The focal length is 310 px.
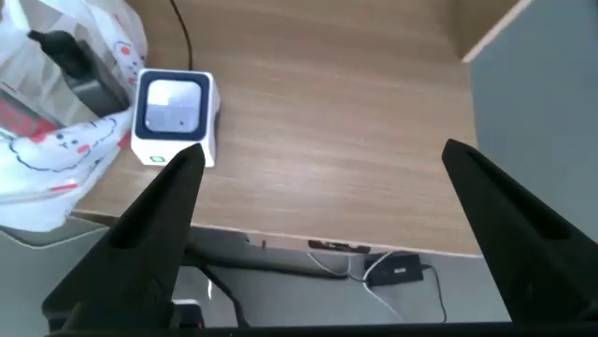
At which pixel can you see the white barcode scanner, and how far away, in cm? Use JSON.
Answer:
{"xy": [175, 115], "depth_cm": 39.3}

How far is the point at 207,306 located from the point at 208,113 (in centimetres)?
63.6

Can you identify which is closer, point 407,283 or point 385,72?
point 385,72

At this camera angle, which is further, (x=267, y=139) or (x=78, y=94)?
(x=267, y=139)

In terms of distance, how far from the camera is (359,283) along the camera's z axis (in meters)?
1.10

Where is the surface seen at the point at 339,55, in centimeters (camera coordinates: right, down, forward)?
(6.8, -18.3, 50.5)

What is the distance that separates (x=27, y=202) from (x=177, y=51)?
0.28 meters

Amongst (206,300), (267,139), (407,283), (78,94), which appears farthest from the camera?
(407,283)

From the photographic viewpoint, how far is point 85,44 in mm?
350

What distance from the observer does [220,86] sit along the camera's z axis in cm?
46.3

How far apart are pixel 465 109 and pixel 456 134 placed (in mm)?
54

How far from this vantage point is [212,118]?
41.0 centimetres

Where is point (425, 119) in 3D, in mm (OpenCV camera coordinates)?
(208, -77, 499)

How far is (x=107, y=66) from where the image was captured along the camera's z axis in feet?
1.32

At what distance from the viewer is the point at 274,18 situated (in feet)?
1.67

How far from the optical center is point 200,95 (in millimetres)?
403

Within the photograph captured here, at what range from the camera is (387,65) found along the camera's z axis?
20.46 inches

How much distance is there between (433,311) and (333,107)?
3.200 ft
